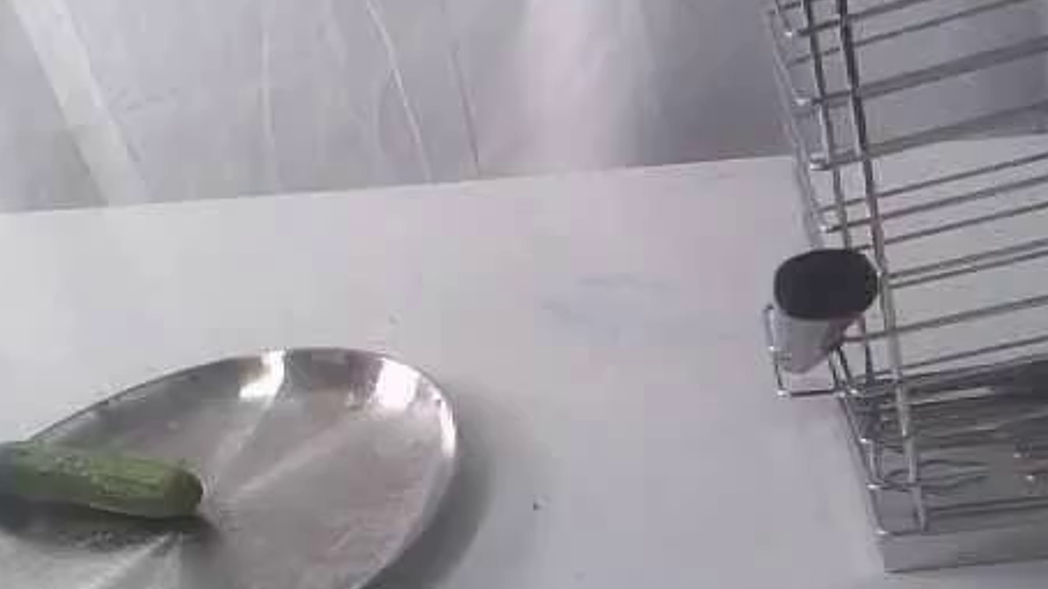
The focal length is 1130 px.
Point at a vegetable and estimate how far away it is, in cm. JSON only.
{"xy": [88, 476], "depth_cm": 54.4}
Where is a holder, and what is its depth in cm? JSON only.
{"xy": [1014, 252], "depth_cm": 58.5}
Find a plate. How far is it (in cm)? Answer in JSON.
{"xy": [322, 507], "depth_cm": 51.1}
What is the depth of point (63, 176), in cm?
112.4
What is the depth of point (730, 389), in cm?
53.7
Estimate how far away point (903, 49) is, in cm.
78.3
